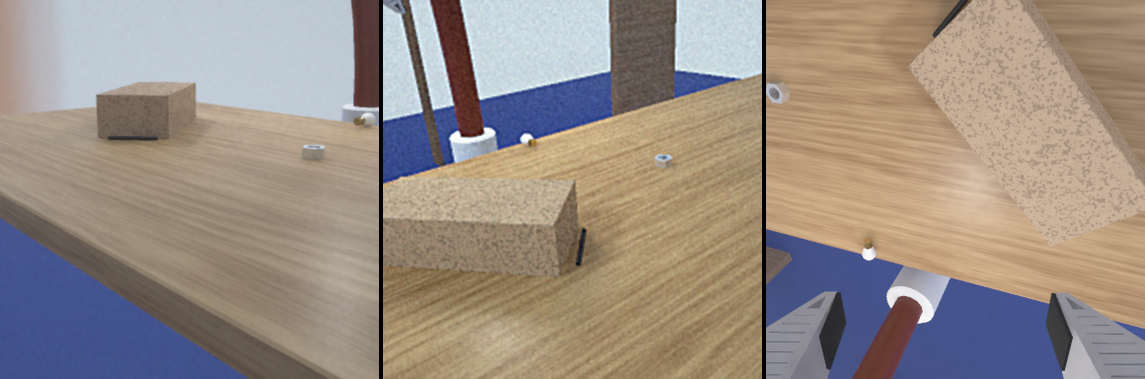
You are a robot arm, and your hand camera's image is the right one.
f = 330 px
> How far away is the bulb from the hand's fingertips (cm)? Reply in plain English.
From the end effector fingertips to the bulb it is 44.0 cm.
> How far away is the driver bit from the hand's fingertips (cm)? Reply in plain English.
From the end effector fingertips to the driver bit it is 29.8 cm.
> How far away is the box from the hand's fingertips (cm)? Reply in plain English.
From the end effector fingertips to the box it is 21.6 cm.
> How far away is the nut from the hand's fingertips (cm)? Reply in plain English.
From the end effector fingertips to the nut it is 44.2 cm.
